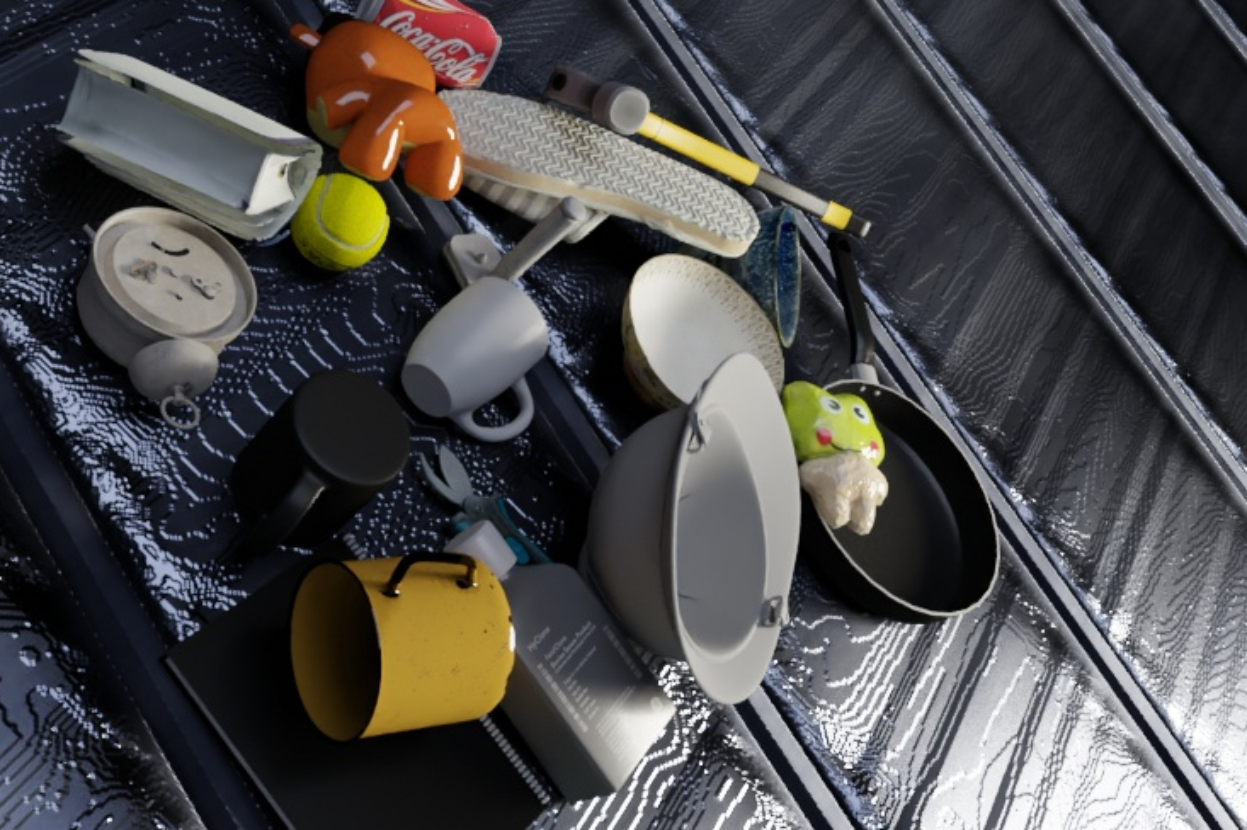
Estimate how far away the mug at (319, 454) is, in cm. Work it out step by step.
Opposite edges: (390, 394), (230, 555)
Actual size ≈ 13.4 cm
Size in the image = √((390 − 230)² + (555 − 394)²) = 227 px
Focal length ≈ 1560 px
Depth = focal length × actual size ÷ size in the image = 1560 × 13.4 ÷ 227 = 92.1 cm
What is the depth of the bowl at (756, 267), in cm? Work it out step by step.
Opposite edges: (782, 205), (782, 346)
Actual size ≈ 11.4 cm
Size in the image = 346 − 205 = 141 px
Depth = focal length × actual size ÷ size in the image = 1560 × 11.4 ÷ 141 = 126.1 cm
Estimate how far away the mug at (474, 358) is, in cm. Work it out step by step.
Opposite edges: (516, 282), (452, 422)
Actual size ≈ 10.5 cm
Size in the image = √((516 − 452)² + (422 − 282)²) = 154 px
Depth = focal length × actual size ÷ size in the image = 1560 × 10.5 ÷ 154 = 106.4 cm
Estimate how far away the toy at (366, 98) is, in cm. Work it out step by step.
Opposite edges: (375, 24), (375, 181)
Actual size ≈ 11.2 cm
Size in the image = 181 − 24 = 157 px
Depth = focal length × actual size ÷ size in the image = 1560 × 11.2 ÷ 157 = 111.3 cm
